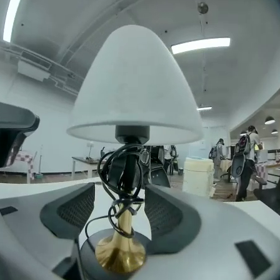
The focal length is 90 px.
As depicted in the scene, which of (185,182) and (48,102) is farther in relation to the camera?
(48,102)

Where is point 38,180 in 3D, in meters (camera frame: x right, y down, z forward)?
(-2.406, 1.085, 1.389)

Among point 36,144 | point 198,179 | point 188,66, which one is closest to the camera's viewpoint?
point 198,179

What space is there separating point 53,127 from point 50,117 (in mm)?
317

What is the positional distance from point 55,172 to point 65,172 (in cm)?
34.9

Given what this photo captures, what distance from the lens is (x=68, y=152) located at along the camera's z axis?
101.99 inches

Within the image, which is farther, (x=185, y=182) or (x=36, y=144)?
(x=36, y=144)

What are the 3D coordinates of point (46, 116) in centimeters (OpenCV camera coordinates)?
(-275.5, -69.7, 191.2)

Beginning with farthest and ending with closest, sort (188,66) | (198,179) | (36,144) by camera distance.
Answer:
(188,66) → (36,144) → (198,179)

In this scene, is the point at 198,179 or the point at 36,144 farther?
the point at 36,144

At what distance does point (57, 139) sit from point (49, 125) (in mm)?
513

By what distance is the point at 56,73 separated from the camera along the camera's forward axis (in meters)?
1.634

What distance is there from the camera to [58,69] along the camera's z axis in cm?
166.8

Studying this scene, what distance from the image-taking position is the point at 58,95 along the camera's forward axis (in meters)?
2.200

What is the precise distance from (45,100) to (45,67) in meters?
1.052

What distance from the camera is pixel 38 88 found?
60.80 inches

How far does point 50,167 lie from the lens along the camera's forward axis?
202.4 cm

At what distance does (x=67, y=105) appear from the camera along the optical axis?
2.511 meters

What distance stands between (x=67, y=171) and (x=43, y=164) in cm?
84.2

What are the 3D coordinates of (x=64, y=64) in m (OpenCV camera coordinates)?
(-2.127, -2.292, 1.746)

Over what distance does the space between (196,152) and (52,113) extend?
6.214 meters

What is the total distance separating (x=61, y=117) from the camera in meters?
2.351

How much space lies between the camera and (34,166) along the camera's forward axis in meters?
1.579
